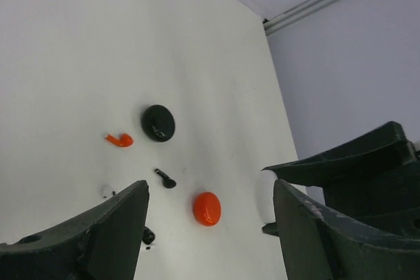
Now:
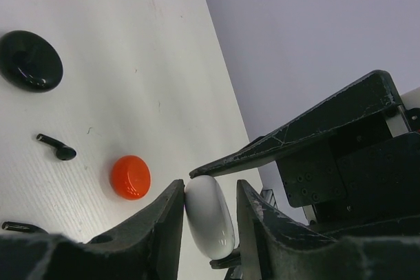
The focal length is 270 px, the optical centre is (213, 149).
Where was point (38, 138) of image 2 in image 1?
[156, 171]
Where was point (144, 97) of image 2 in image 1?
[222, 150]
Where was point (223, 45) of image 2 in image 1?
[289, 110]
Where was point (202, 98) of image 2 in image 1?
[266, 154]
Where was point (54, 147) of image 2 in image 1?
[163, 178]
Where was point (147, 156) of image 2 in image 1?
[220, 195]
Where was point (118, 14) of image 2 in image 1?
[209, 90]
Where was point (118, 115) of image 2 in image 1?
[202, 161]
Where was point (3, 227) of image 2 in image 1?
hidden
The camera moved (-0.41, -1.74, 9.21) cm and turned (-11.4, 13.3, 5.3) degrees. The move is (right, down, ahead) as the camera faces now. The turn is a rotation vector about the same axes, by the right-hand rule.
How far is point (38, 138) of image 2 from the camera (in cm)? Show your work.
In image 1: (156, 171)
Lens distortion: small
Without the rotation = (156, 171) rotated by (11.4, -13.3, -5.3) degrees = (86, 125)
Shift in x = 86 − 38 = 48 px
Pixels from centre = 86 − 213 = -127 px
Depth = (focal length × move right − pixels from centre × move ahead) ÷ shift = (270 × (-0.41) − (-127) × 9.21) ÷ 48 = (-110.7 − (-1169.67)) ÷ 48 = 1058.97 ÷ 48 = 22.1 cm
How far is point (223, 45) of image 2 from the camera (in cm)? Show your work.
In image 1: (289, 110)
Lens distortion: small
Without the rotation = (289, 110) rotated by (11.4, -13.3, -5.3) degrees = (220, 51)
Shift in y = 51 − 45 = 6 px, too small to triangulate
Depth ≈ 75.8 cm
